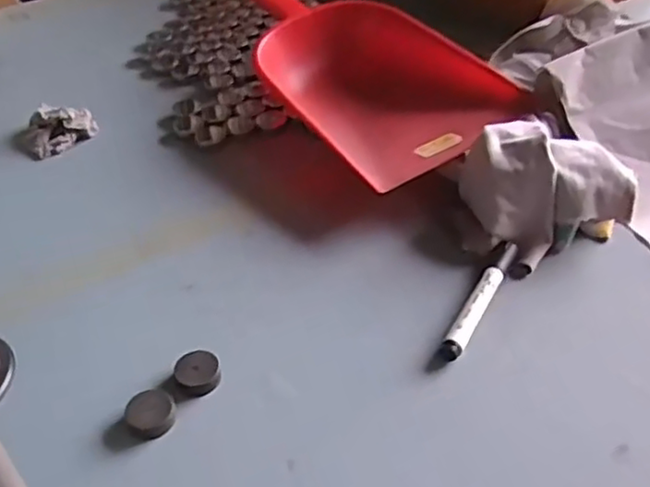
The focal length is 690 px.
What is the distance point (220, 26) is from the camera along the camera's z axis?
0.95m

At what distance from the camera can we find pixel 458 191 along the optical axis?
2.149ft

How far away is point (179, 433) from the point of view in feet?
1.56

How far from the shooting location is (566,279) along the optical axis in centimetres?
58.9

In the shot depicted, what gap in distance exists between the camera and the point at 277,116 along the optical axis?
779 mm

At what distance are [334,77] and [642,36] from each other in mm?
332

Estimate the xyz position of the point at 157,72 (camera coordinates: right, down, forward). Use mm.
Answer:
(-216, -221, 883)

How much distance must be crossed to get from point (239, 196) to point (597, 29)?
1.584ft

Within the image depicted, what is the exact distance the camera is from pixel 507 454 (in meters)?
0.46

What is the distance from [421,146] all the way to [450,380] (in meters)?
0.27

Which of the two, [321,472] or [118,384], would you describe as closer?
[321,472]

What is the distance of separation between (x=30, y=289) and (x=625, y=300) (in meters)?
0.50

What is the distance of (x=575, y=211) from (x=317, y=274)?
0.23 meters

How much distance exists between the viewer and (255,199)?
683 millimetres

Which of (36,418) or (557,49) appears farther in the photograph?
(557,49)

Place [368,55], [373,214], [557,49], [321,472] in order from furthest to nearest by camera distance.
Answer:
[557,49] → [368,55] → [373,214] → [321,472]

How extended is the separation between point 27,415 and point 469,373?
318 mm

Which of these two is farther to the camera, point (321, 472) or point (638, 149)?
point (638, 149)

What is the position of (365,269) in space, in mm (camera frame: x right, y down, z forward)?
(35, 23, 607)

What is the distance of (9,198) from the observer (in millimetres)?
677

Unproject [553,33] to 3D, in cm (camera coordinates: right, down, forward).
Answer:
(29.5, -27.1, 88.8)

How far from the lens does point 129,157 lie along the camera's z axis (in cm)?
73.8

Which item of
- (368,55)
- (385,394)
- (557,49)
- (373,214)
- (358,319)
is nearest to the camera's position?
(385,394)
